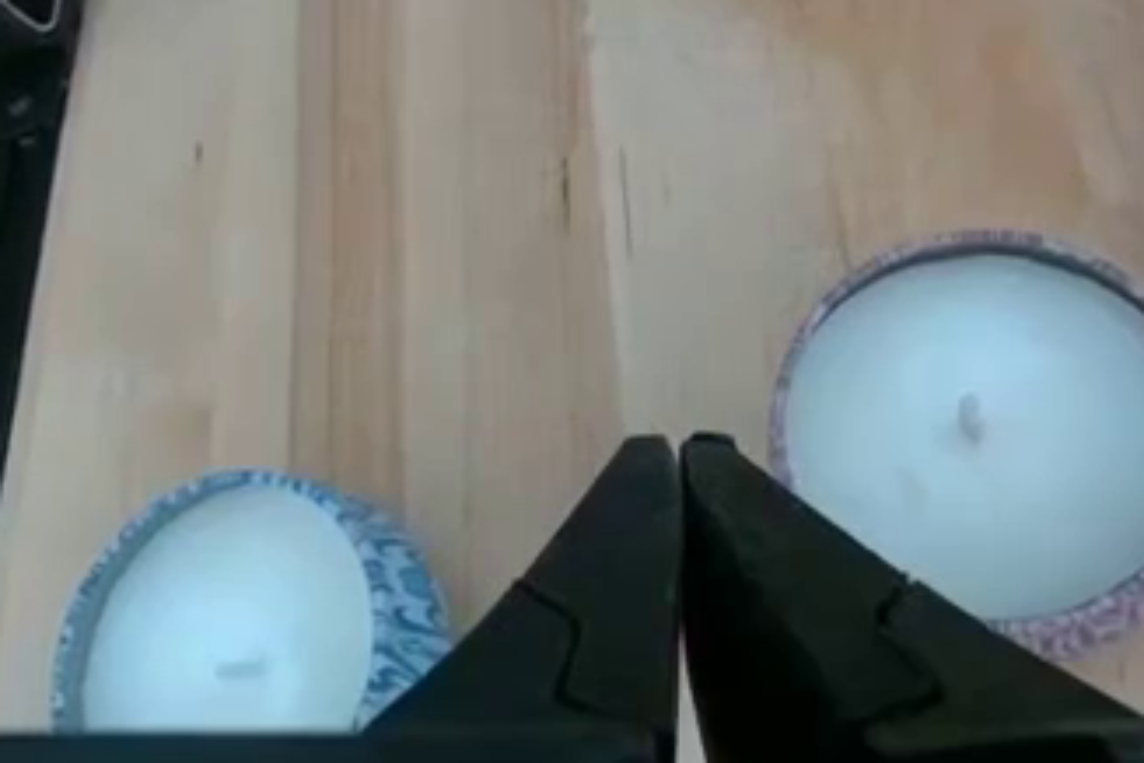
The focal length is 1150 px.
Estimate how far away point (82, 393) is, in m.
0.25
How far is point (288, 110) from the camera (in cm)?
27.0
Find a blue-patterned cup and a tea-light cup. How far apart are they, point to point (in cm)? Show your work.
Blue-patterned cup: at (257, 610), depth ≈ 18.3 cm
Tea-light cup: at (995, 435), depth ≈ 16.3 cm
Gap across the image ≈ 11.5 cm
Depth gap = 18.3 - 16.3 = 2.0 cm
Straight-line distance = √(gap across the image² + depth gap²) = √(11.5² + 2.0²) = 11.7 cm
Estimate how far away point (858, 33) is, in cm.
23.3
